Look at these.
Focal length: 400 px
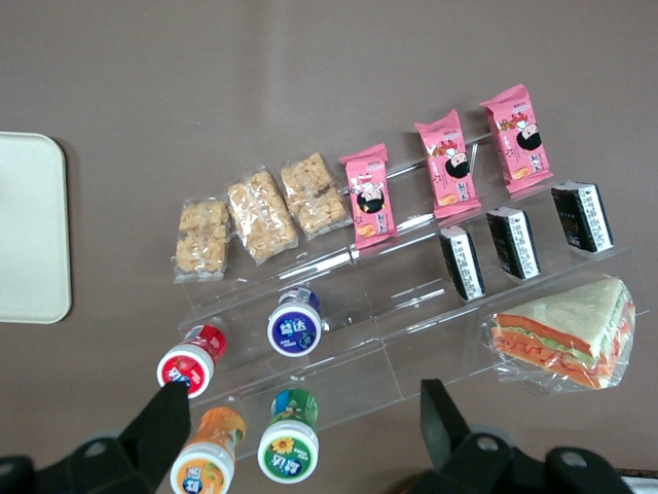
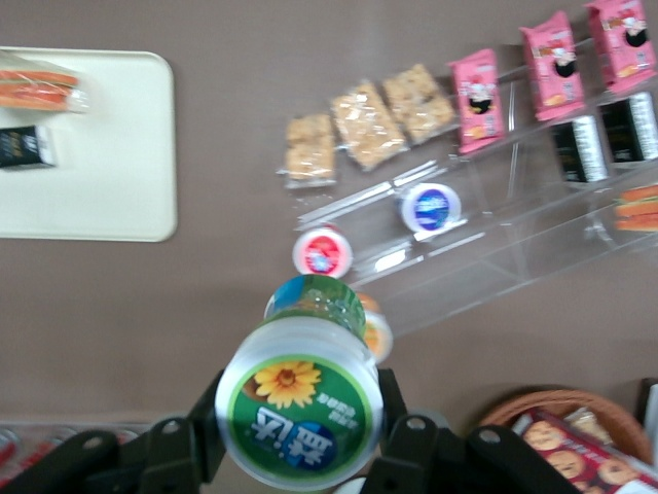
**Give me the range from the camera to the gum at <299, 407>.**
12.5 cm

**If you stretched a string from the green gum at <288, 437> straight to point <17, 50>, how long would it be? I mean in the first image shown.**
60.1 cm

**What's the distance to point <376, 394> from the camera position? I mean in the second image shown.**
12.6 cm

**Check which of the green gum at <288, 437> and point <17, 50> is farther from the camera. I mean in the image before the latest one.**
point <17, 50>

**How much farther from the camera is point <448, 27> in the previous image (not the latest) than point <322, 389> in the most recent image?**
40.1 cm

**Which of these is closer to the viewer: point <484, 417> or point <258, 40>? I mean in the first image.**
point <258, 40>

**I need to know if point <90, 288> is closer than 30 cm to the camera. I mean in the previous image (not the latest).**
no

